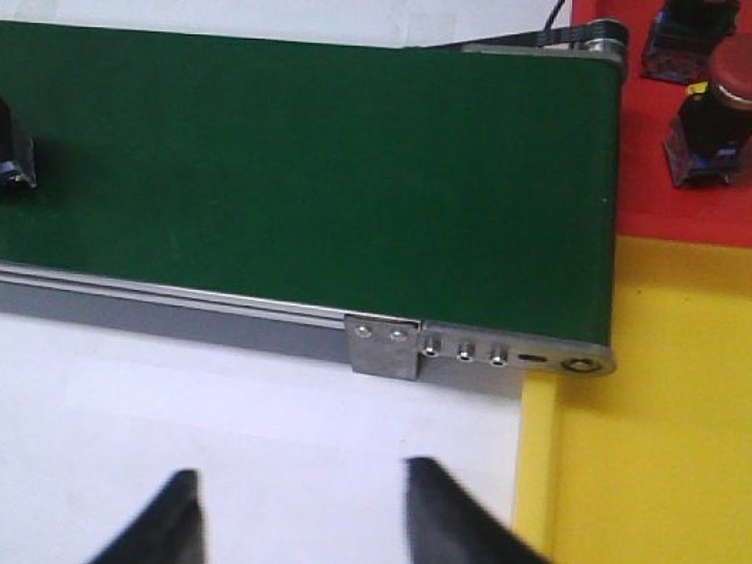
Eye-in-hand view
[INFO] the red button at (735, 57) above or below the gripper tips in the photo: above
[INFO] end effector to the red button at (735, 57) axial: 24 cm
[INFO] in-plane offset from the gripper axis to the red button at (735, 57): right: 19 cm and up: 7 cm
